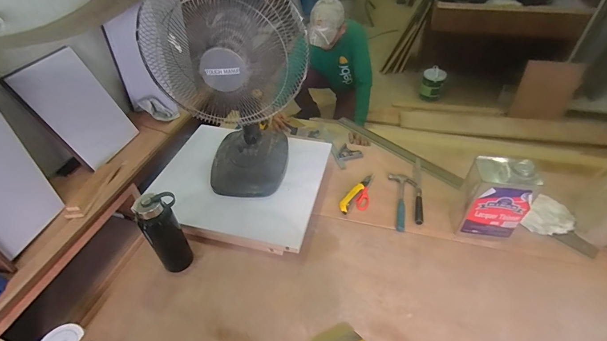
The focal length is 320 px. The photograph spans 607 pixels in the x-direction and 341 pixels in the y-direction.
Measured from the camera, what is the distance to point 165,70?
32.41 inches

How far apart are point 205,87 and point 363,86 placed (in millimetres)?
1058

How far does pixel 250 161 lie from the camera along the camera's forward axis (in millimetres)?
1019

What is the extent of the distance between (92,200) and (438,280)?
134.7 cm

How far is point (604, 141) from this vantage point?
2.009 meters

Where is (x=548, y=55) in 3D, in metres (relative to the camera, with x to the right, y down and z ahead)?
(1.553, -0.731, 2.040)

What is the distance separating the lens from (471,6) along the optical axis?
1.972 m

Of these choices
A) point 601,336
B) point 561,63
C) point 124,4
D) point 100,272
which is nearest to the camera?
point 601,336

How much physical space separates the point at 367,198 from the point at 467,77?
1798 mm

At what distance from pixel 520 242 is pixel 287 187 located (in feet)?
2.322

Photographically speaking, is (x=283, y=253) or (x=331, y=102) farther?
(x=331, y=102)

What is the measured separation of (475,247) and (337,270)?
0.414 meters

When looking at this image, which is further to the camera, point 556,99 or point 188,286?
point 556,99

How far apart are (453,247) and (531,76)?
5.902 feet

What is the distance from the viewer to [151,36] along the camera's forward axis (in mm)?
741

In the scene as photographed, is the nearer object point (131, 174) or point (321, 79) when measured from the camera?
point (131, 174)

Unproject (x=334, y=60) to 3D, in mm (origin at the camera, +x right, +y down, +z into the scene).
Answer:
(189, -667, 1940)

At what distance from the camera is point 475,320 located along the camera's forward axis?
2.618ft

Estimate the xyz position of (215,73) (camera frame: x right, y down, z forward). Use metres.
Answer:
(-0.199, -0.219, 0.714)

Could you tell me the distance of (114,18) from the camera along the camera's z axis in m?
1.239

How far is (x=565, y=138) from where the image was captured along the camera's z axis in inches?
78.13

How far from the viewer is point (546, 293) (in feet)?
2.750

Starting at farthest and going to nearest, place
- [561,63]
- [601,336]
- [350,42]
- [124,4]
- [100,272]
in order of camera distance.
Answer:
1. [561,63]
2. [350,42]
3. [100,272]
4. [124,4]
5. [601,336]
